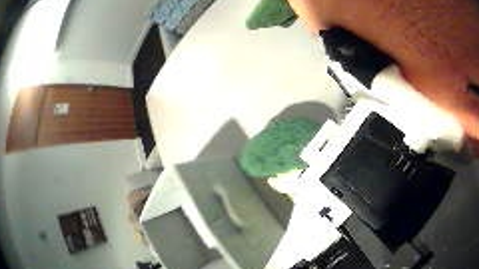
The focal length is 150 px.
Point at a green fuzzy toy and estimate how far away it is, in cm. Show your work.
Location: (272, 154)
Endpoints: (277, 120), (283, 172)
Span in pixels = sqrt((283 - 277)^2 + (172 - 120)^2) = 52 px
Physical span: about 7.8 cm
Distance = focal length * physical span / span in pixels = 150 * 7.8 / 52 = 22.5 cm
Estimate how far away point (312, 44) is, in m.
0.249
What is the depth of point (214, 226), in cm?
20.5
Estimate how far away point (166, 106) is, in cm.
49.8
